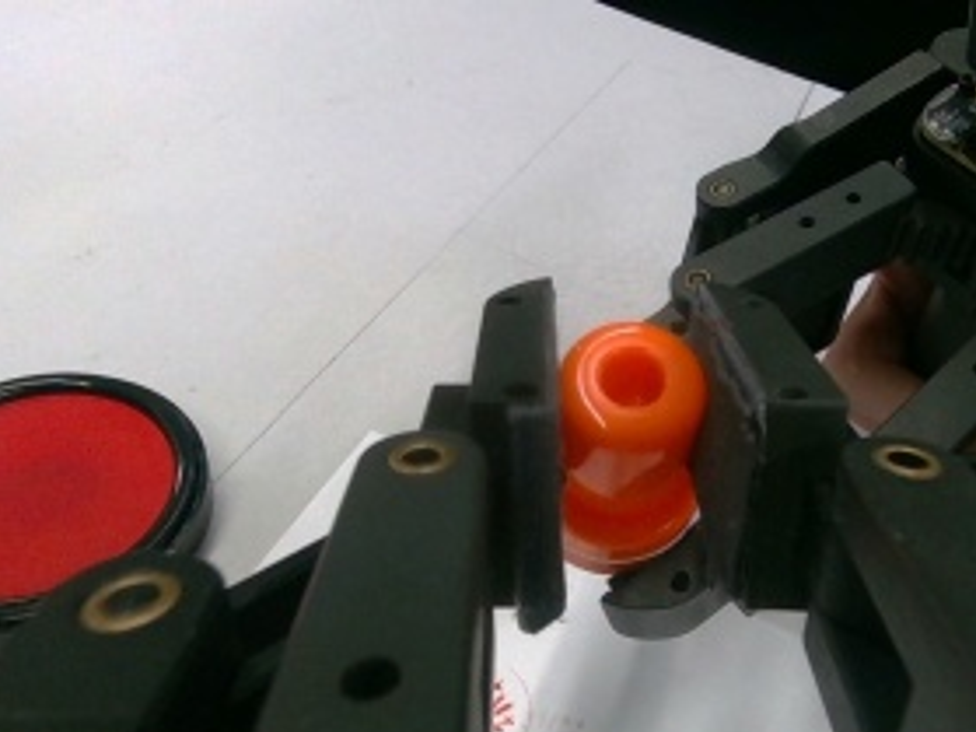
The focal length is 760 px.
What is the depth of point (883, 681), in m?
0.071
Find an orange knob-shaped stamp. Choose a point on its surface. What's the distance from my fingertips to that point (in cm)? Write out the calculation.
Where the fingertips would meet: at (603, 387), depth: about 10.8 cm
Orange knob-shaped stamp: at (634, 394), depth: about 9.8 cm
Forward = object depth - fingertip depth = 9.8 - 10.8 = -1.0 cm
Right of the fingertips: about 0.4 cm
Down from the fingertips: about 0.1 cm
Distance = sqrt(forward^2 + right^2 + down^2) = sqrt((-1.0)^2 + 0.4^2 + 0.1^2) = 1.1 cm
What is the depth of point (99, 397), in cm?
18.7
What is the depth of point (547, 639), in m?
0.184
